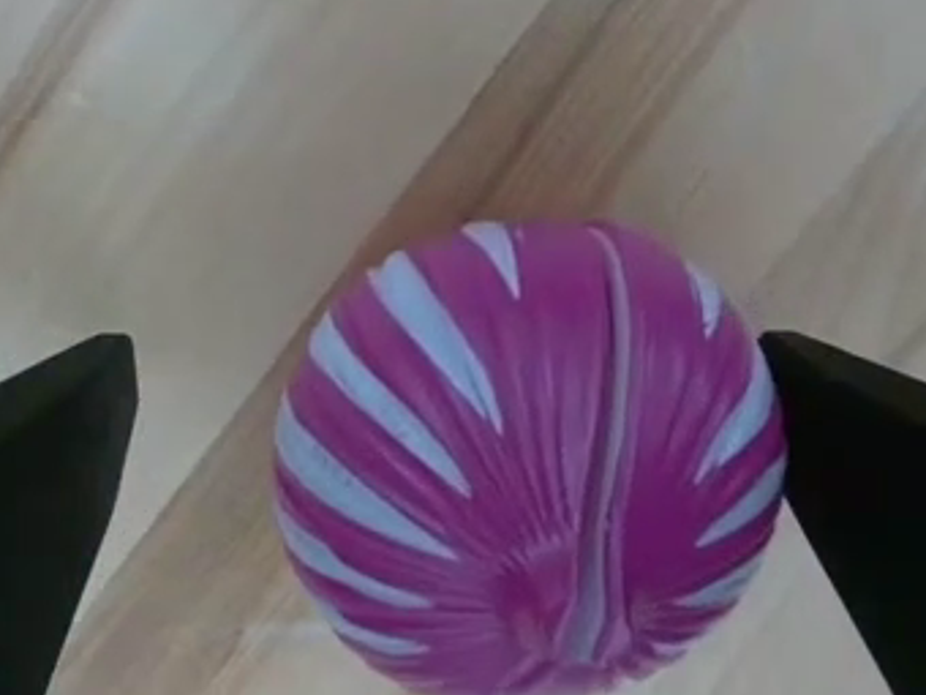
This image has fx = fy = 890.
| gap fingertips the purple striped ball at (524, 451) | 1.0 in |
